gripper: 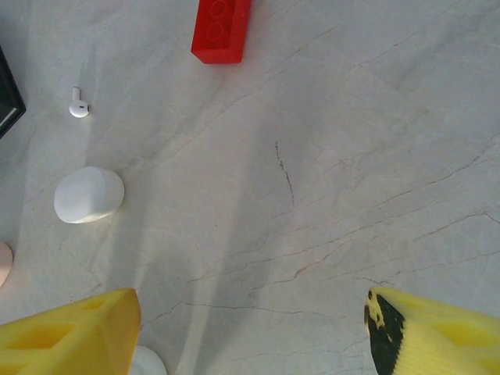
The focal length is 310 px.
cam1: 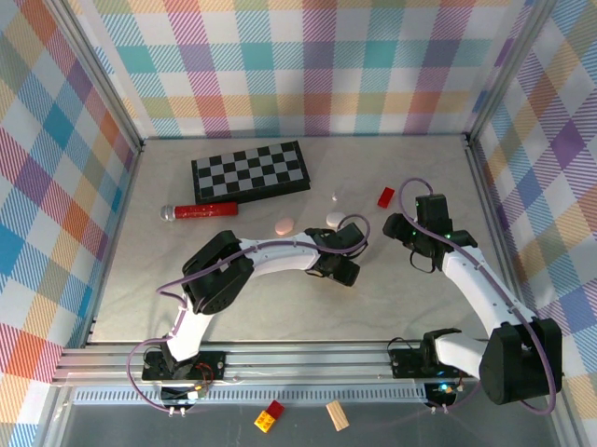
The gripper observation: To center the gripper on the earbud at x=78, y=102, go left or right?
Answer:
Left
